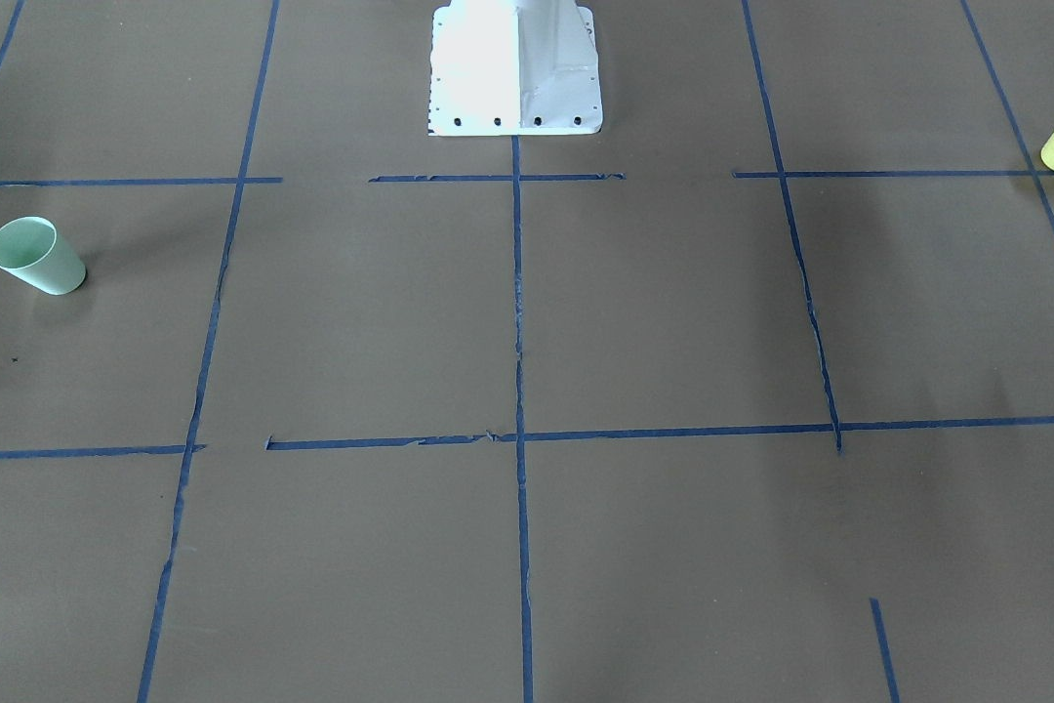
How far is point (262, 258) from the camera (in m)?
0.924
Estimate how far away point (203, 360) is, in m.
0.857
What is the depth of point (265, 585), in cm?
75.4
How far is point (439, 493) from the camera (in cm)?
80.6
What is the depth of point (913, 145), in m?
1.059
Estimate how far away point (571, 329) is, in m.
0.901
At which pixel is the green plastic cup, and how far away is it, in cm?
(32, 249), 86.6 cm
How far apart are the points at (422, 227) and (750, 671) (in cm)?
70.0
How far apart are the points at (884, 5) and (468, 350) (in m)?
0.964
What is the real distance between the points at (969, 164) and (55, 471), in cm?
132.4
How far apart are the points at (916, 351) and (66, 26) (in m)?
1.379
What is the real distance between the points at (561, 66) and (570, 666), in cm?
85.6
